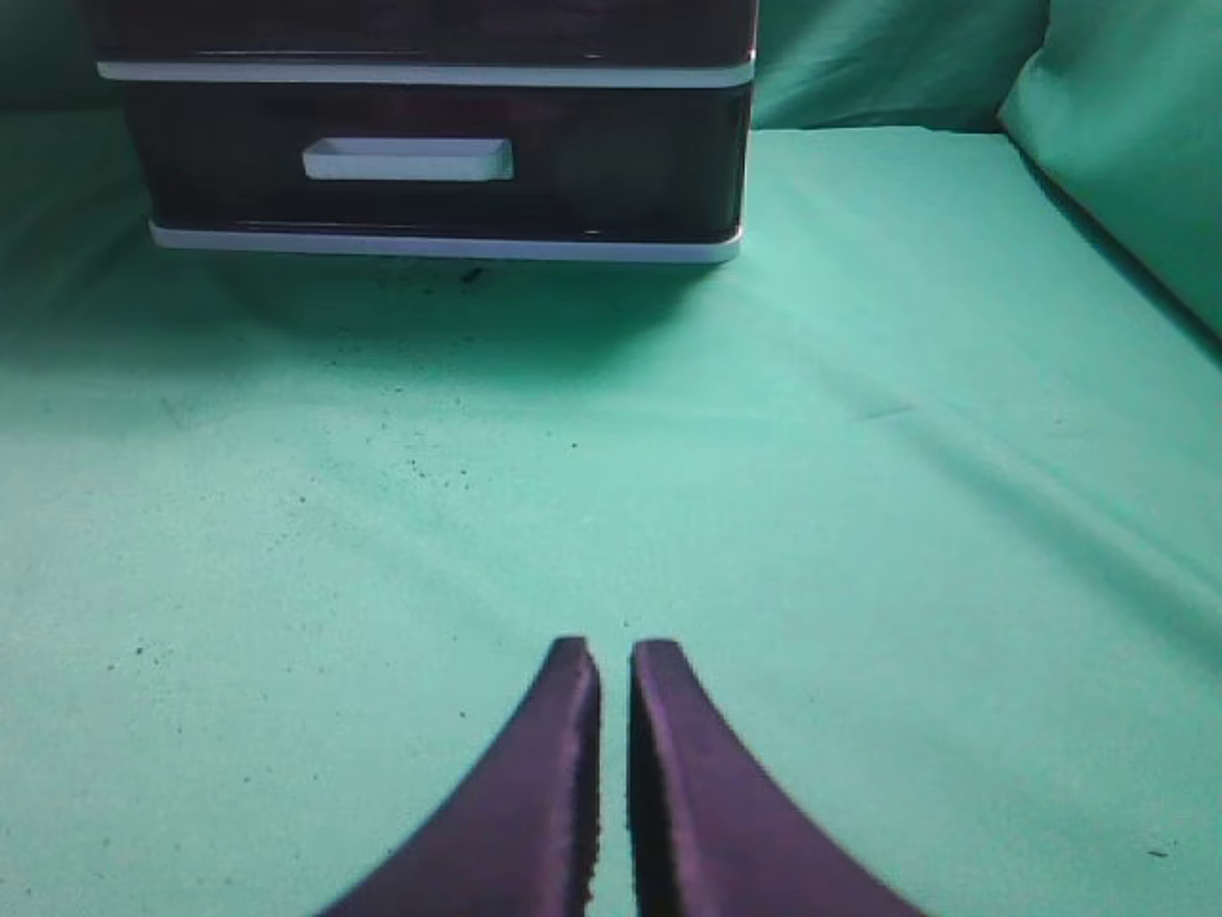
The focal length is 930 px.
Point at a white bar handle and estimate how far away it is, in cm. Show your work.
Position in the image: (405, 161)
Endpoints: (302, 159), (512, 159)
Size in the image = 512 - 302 = 210 px
Real size ≈ 9.8 cm
Distance = focal length · real size / size in the image = 930 · 9.8 / 210 = 43.4 cm
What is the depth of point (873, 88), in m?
0.689
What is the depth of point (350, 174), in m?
0.445
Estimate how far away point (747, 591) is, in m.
0.290
